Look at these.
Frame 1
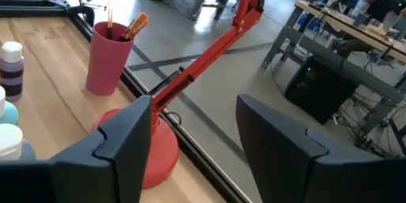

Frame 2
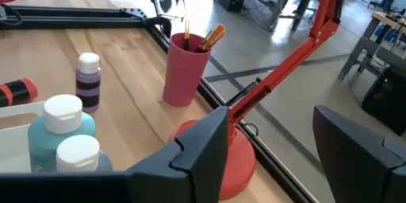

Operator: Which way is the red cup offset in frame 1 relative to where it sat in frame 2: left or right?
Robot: left
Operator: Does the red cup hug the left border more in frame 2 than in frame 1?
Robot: no
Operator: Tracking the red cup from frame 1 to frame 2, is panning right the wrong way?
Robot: no
